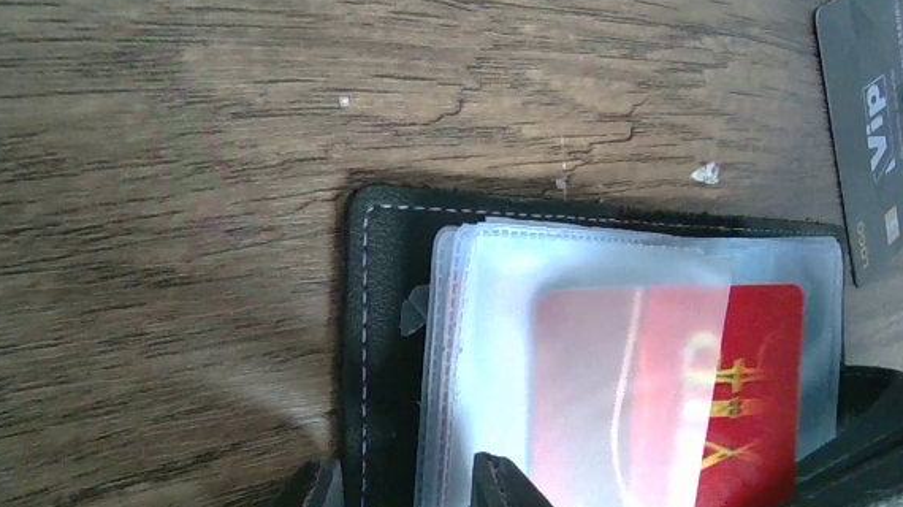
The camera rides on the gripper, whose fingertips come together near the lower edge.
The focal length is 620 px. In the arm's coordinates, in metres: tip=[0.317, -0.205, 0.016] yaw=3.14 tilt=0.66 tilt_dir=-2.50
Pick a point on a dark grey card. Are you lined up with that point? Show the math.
Dark grey card: at (865, 122)
Where the gripper would land if it went straight down: (393, 486)
Gap right in the picture ≈ 0.168 m
Gap up in the picture ≈ 0.071 m
Picture right, in the arm's axes = (cos(yaw), sin(yaw)) = (cos(3.14), sin(3.14)) = (-1.000, 0.002)
Picture up, in the arm's axes = (-sin(yaw), cos(yaw)) = (-0.002, -1.000)
Move = gap right * picture right + gap up * picture up = 0.168 * (-1.000, 0.002) + 0.071 * (-0.002, -1.000) = (-0.168, -0.071) m
New position = tip + move = (0.317, -0.205) + (-0.168, -0.071) = (0.149, -0.276) m
Distance to move = sqrt((-0.168)^2 + (-0.071)^2) = 0.182 m
Lined up (within 0.02 m)? 0.182 >= 0.02, so no
